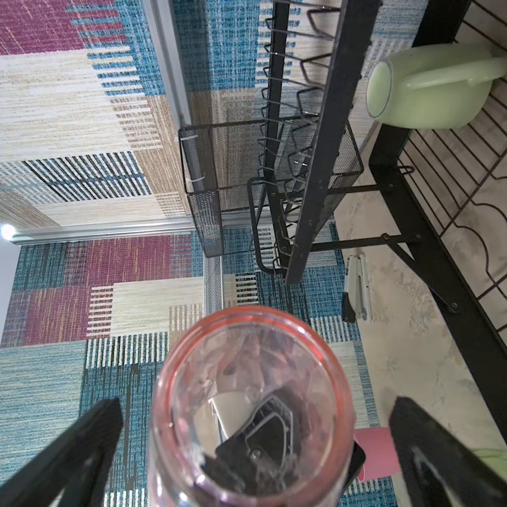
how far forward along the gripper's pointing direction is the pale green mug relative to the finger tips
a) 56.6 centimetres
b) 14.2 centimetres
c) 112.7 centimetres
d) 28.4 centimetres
d
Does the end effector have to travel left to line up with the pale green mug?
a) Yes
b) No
b
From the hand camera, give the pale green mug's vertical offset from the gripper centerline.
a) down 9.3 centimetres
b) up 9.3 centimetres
b
